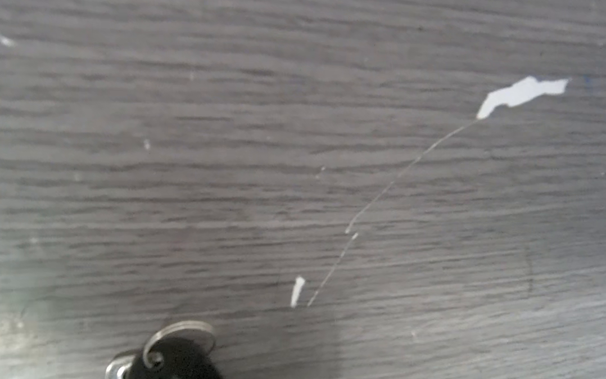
From where this photo was taken, how far away is pixel (489, 146) (cm)?
12.2 centimetres
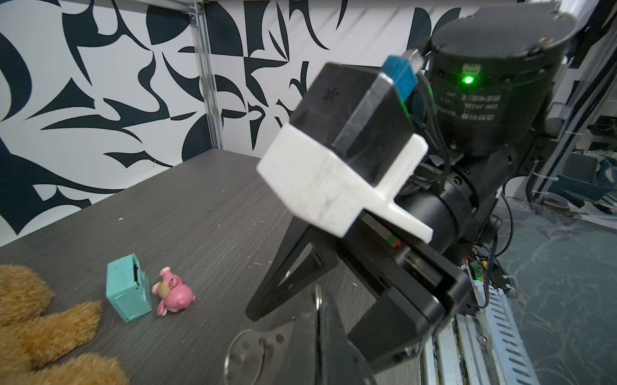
From where this photo was taken, how far away is pixel (198, 115) (cm)?
77.4 centimetres
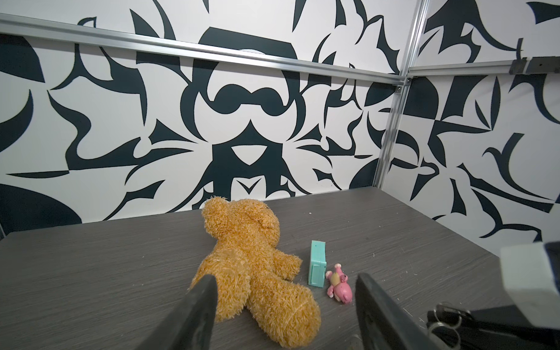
From where this photo was taken, how far away is pixel (476, 122) (cm)?
60.9 centimetres
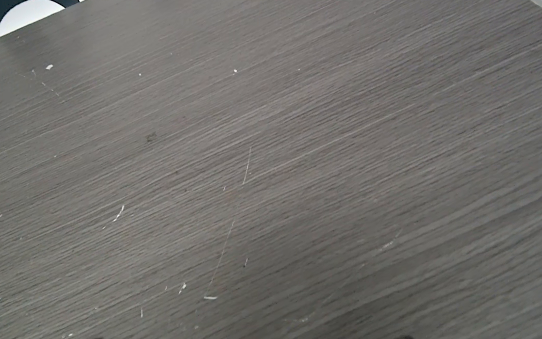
From where this photo was taken, how far away is pixel (361, 243) (cm)?
19.4 centimetres
